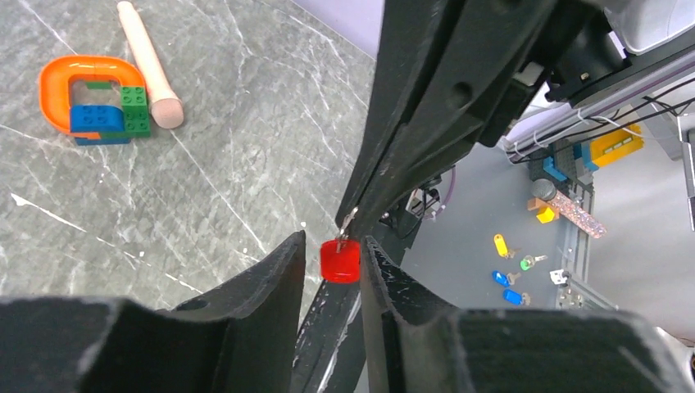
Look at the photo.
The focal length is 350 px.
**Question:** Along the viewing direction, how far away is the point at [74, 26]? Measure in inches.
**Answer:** Looks like 22.1 inches.

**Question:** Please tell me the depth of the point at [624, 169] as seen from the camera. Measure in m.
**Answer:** It's roughly 1.089 meters from the lens.

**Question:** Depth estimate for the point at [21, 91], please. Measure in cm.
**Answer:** Its depth is about 50.2 centimeters.

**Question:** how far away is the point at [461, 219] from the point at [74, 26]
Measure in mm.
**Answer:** About 773 millimeters apart.

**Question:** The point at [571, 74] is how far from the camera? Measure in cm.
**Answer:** Its depth is about 39.9 centimeters.

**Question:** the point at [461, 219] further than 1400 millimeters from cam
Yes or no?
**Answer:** No

